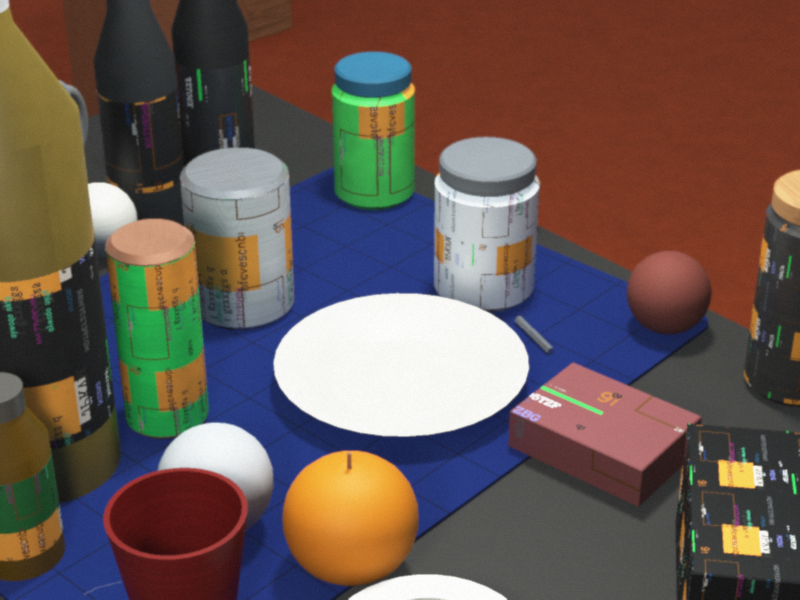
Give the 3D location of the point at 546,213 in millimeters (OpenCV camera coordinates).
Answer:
(301, -177, 3122)

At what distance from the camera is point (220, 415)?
3.229 feet

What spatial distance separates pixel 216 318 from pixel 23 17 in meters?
3.220

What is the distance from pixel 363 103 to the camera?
46.04 inches

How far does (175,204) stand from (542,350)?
0.326 m

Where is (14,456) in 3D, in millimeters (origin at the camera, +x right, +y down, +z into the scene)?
(-205, 83, 811)

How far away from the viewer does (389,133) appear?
1.183 metres

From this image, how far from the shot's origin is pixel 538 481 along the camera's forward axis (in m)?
0.930

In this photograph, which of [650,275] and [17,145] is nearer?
[17,145]

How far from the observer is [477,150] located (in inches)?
42.03

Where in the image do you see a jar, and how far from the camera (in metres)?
(486,223), 1.045 metres

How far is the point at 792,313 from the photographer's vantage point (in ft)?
3.133

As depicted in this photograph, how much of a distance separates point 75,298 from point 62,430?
84 mm

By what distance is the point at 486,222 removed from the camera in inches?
41.13

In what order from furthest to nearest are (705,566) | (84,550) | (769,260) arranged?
(769,260), (84,550), (705,566)

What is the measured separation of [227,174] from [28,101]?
254mm

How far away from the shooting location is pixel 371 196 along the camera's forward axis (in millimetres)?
1209

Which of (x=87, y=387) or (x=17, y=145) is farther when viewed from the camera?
(x=87, y=387)
